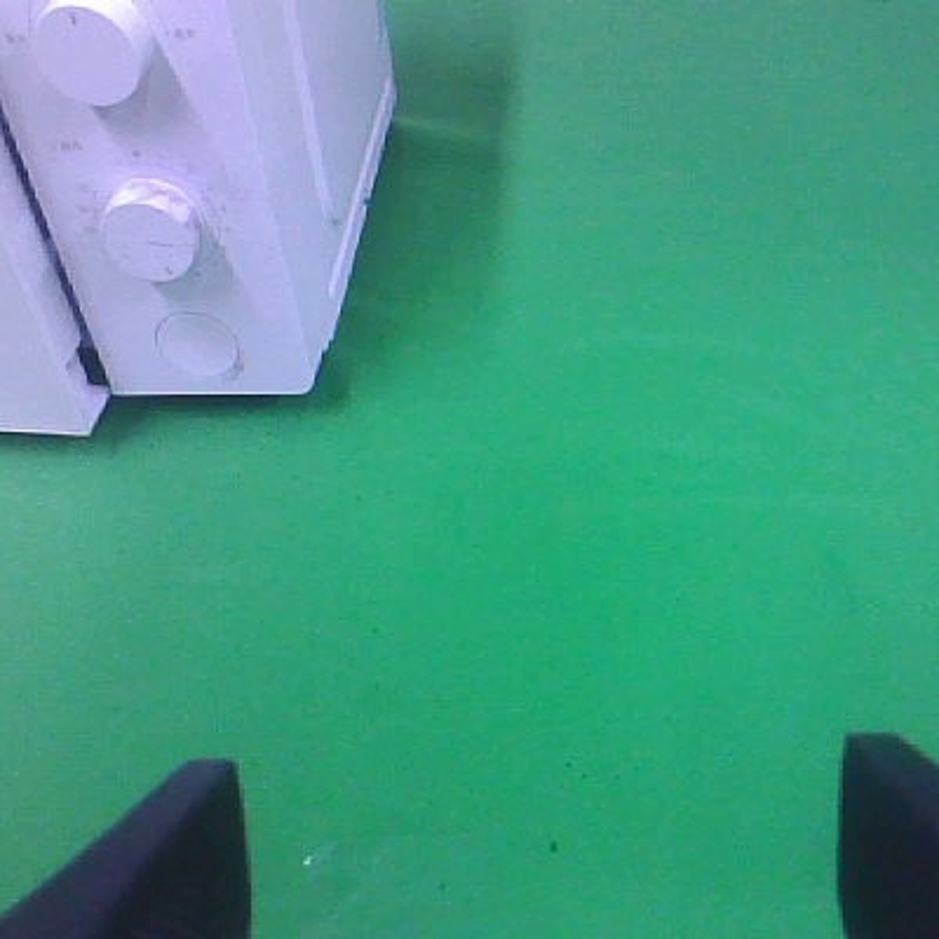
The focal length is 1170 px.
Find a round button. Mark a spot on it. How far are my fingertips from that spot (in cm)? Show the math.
Where the fingertips would meet: at (529, 825), depth ≈ 12.0 cm
Round button: at (90, 45), depth ≈ 39.8 cm
Ahead = object depth - fingertip depth = 39.8 - 12.0 = 27.8 cm
Right of the fingertips ≈ -14.7 cm
Down from the fingertips ≈ -19.1 cm
Total distance = √(ahead² + right² + down²) = √(27.8² + (-14.7)² + (-19.1)²) = 36.8 cm
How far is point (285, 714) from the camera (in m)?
0.428
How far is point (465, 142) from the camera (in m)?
0.714
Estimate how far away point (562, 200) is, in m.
0.665
